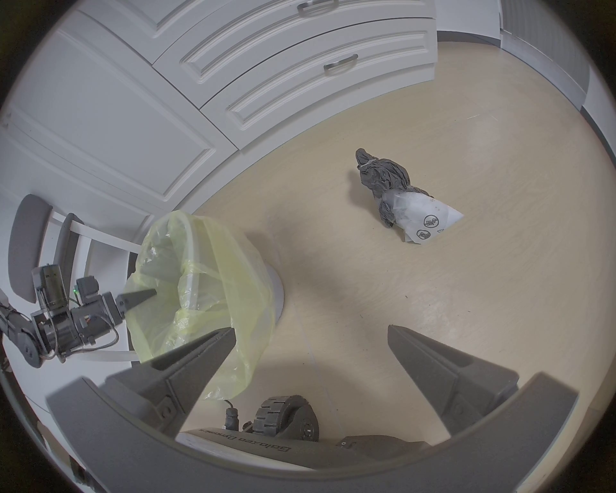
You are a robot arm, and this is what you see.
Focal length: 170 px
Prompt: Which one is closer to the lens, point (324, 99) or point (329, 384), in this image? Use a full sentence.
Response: Looking at point (324, 99) and point (329, 384), what sits nearer the lens is point (329, 384).

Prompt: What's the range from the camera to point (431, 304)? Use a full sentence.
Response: The camera sees point (431, 304) at a depth of 24.8 cm.

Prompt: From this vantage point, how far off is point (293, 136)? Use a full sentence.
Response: From the lens, point (293, 136) is about 50.9 cm away.

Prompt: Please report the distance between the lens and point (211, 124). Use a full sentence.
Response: The photo places point (211, 124) at a depth of 36.4 cm.

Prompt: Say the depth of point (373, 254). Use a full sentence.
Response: The camera is separated from point (373, 254) by 31.7 cm.

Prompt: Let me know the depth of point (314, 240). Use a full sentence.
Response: From the viewpoint of this photo, point (314, 240) is 37.4 cm away.

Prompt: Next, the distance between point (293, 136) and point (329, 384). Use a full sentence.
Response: The real-world distance between point (293, 136) and point (329, 384) is approximately 70.1 cm.

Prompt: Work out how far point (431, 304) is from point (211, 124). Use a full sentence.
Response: Between point (431, 304) and point (211, 124), the distance is 68.0 cm.

